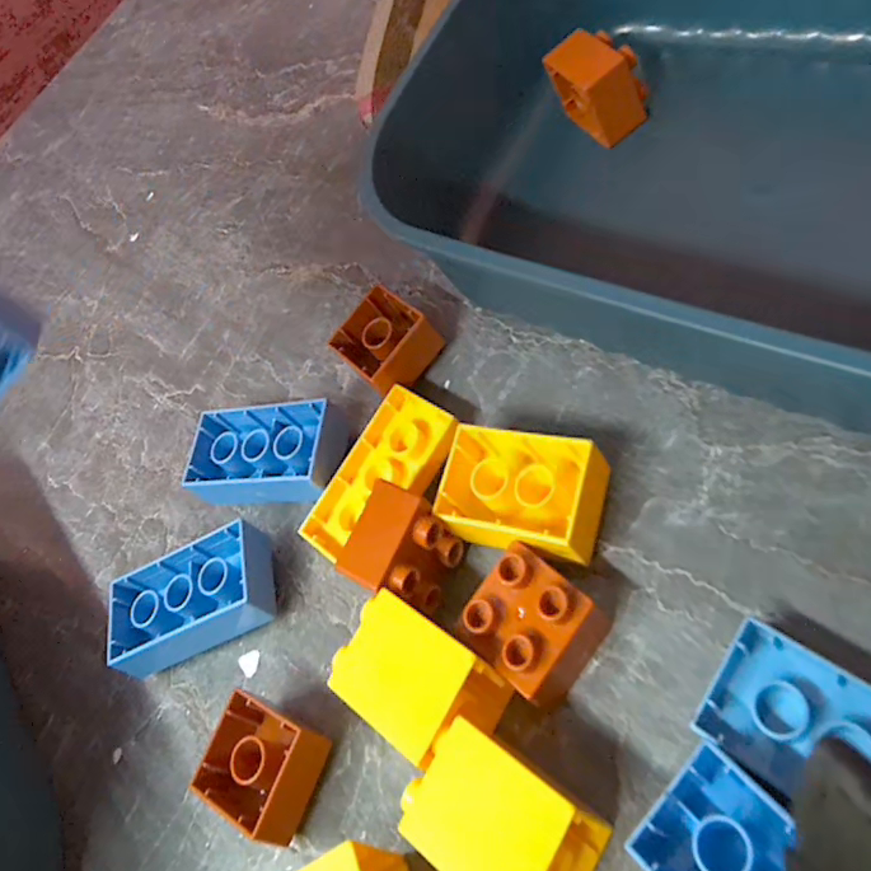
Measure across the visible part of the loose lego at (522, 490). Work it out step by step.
Physical size ≈ 5.3 cm
Edges: (443, 473), (603, 508)
Apparent size = √((603 - 443)² + (508 - 473)²) = 164 px
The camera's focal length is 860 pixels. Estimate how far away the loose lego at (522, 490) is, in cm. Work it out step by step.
Depth = focal length · physical size / apparent size = 860 · 5.3 / 164 = 27.8 cm
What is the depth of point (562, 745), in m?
0.24
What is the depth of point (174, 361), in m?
0.43
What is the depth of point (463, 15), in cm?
34.4
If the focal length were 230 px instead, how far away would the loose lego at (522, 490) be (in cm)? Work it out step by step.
Depth = focal length · physical size / apparent size = 230 · 5.3 / 164 = 7.4 cm
